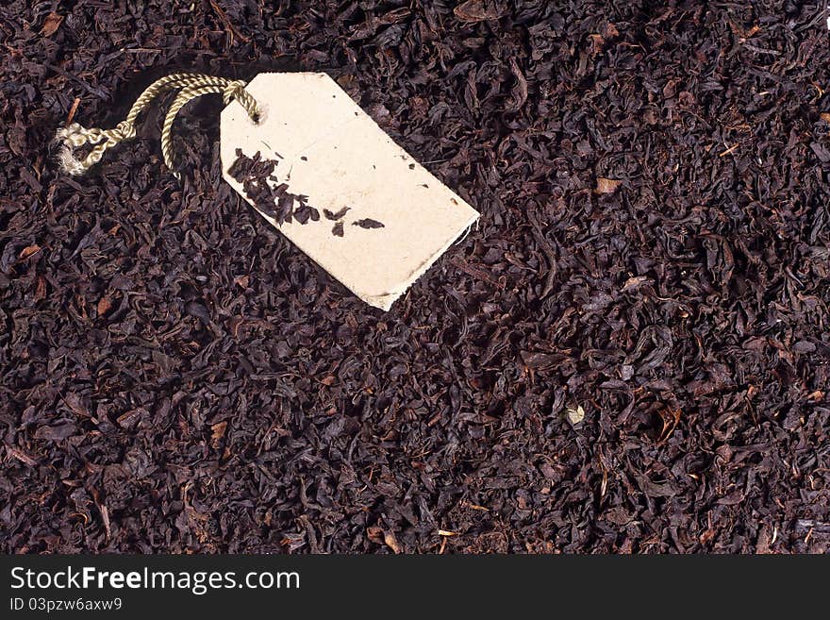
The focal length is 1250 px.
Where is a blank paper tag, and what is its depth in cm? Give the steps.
Pixel: (340, 186)
Edges: (234, 101), (430, 263)
Span in pixels = √((430 - 234)² + (263 - 101)²) = 254 px
Physical span ≈ 5.4 cm
Distance from the camera = focal length × physical span / span in pixels = 1250 × 5.4 / 254 = 26.6 cm
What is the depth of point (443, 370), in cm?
26.6
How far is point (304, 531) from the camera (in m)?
0.262
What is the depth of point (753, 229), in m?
0.283
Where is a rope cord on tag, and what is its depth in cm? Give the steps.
Pixel: (140, 106)
Edges: (58, 155), (243, 81)
Span in pixels = √((243 - 58)² + (155 - 81)²) = 199 px
Physical span ≈ 4.2 cm
Distance from the camera = focal length × physical span / span in pixels = 1250 × 4.2 / 199 = 26.4 cm
